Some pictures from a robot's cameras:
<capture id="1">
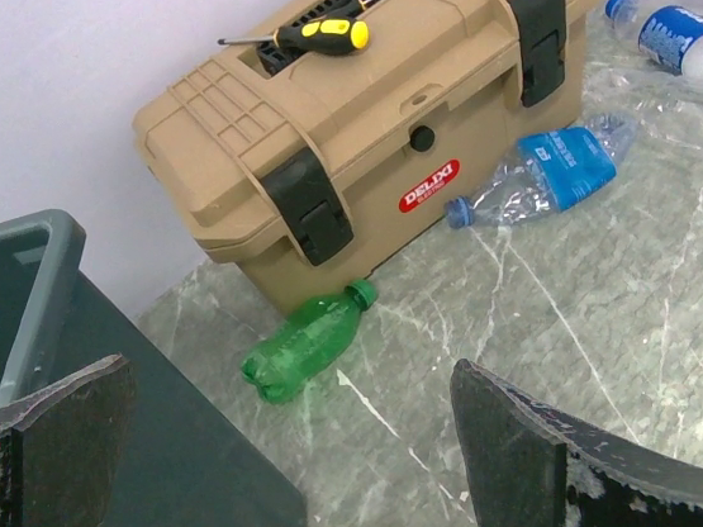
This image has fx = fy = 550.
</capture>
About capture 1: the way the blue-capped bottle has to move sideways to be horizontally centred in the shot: left.
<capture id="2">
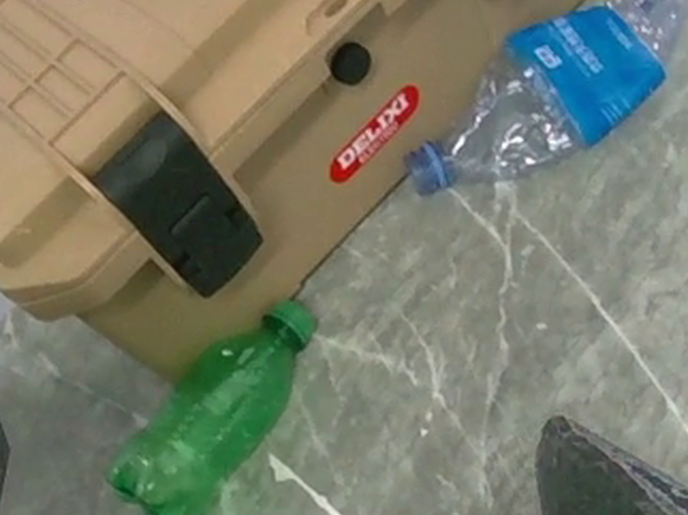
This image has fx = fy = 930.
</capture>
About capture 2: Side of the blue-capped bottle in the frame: right.
